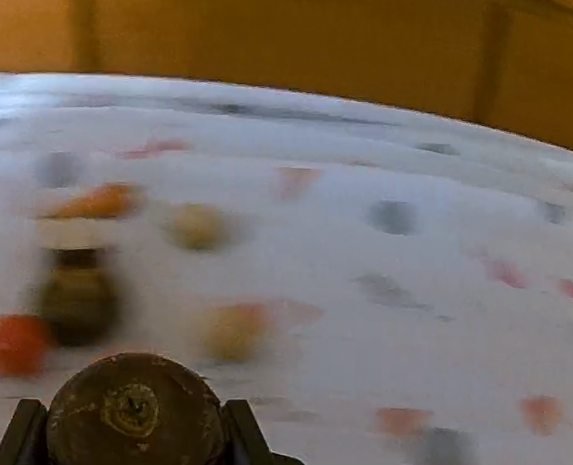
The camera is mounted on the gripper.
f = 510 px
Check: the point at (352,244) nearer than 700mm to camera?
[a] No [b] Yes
b
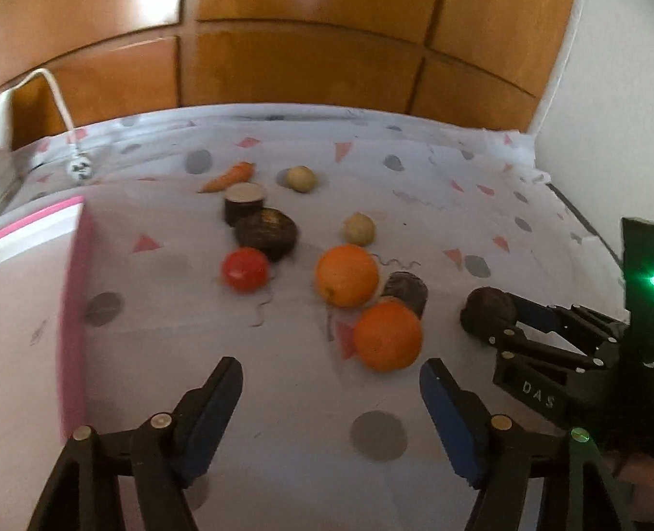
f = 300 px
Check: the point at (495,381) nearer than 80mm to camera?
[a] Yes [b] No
b
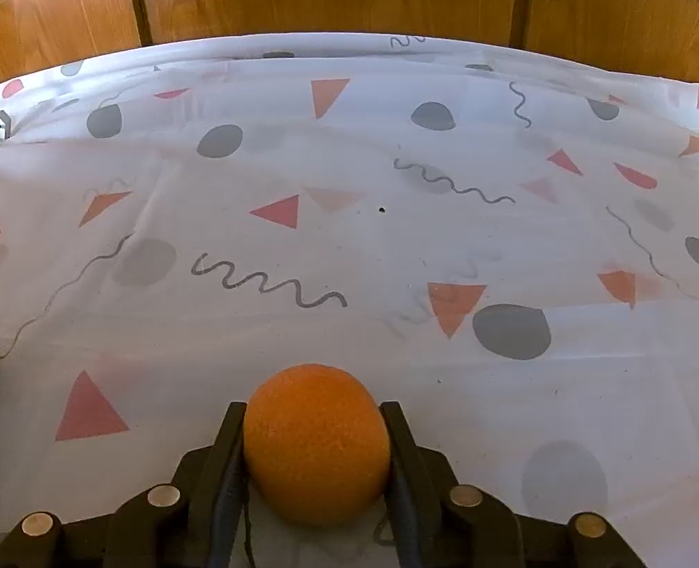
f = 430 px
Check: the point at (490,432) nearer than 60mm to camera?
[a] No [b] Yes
a
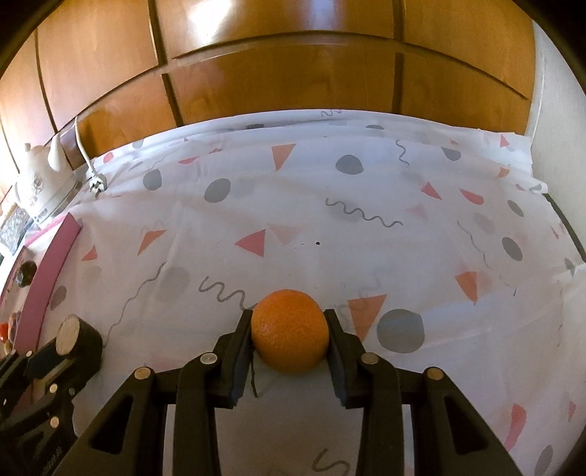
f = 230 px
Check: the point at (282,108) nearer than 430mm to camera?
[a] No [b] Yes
b
